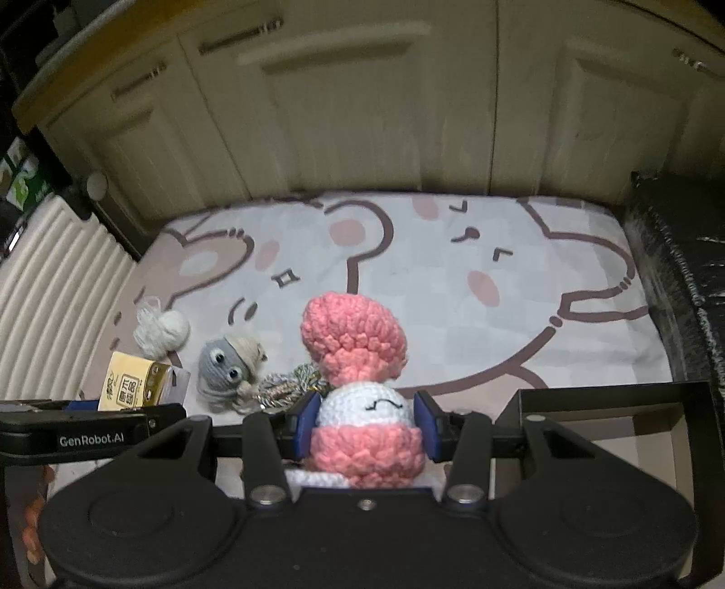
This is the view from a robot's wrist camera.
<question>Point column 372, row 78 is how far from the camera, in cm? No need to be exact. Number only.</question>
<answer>30</answer>
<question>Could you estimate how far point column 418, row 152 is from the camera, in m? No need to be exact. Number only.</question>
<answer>0.38</answer>
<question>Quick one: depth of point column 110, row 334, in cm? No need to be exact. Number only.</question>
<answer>39</answer>
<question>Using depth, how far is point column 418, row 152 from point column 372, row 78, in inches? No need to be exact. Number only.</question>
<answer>4</answer>
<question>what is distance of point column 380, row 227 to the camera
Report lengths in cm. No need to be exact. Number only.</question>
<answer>39</answer>
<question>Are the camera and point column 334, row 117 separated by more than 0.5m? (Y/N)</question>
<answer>N</answer>
